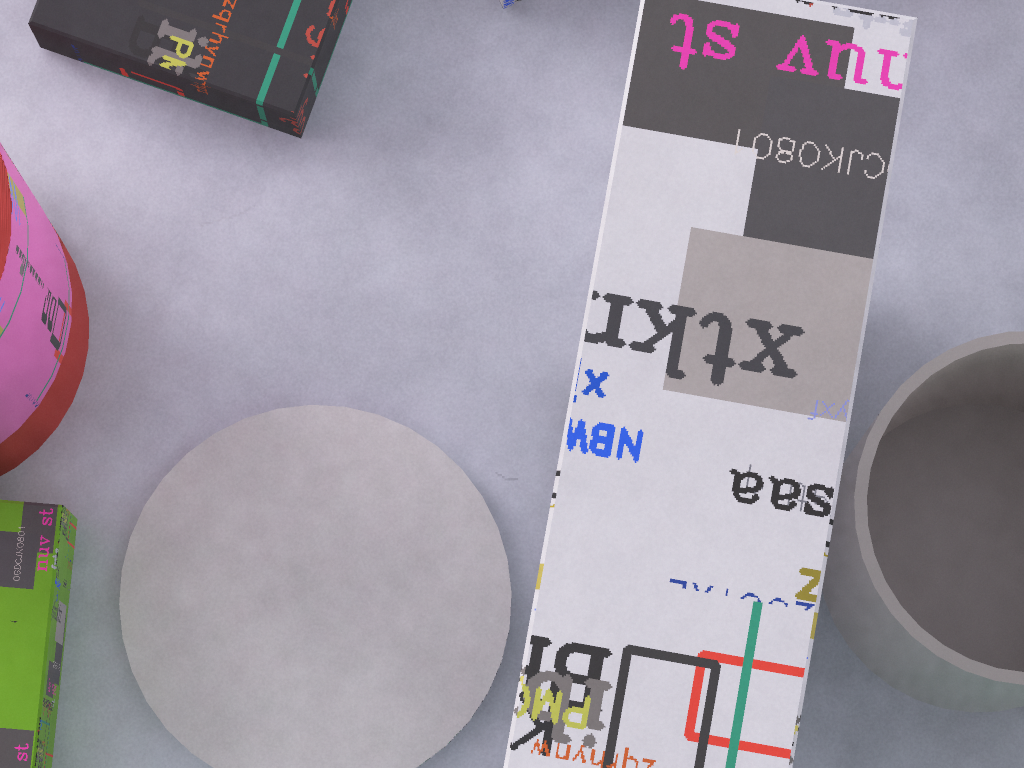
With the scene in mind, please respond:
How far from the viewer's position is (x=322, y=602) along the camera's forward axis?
3.136ft

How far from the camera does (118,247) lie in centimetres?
97.4

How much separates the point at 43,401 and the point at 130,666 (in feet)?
0.25

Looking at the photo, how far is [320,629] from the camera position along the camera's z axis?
955 mm

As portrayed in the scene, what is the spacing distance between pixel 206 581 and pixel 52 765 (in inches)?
2.46

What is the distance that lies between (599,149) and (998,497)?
0.14m

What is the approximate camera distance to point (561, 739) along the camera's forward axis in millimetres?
685

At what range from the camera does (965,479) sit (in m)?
0.96

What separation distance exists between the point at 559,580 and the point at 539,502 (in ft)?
0.90

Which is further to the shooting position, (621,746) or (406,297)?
(406,297)

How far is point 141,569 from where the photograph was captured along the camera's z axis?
0.96 meters

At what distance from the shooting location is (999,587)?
957 mm

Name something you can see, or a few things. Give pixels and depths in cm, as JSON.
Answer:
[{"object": "coaster", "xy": [315, 594], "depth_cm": 95.6}]

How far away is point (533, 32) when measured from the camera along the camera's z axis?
983mm

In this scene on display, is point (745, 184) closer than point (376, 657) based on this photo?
Yes

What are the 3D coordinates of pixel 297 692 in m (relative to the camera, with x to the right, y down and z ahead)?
(-0.056, 0.080, 0.952)

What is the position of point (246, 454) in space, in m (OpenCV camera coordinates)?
(-0.070, 0.019, 0.962)

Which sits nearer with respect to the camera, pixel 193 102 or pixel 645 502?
pixel 645 502
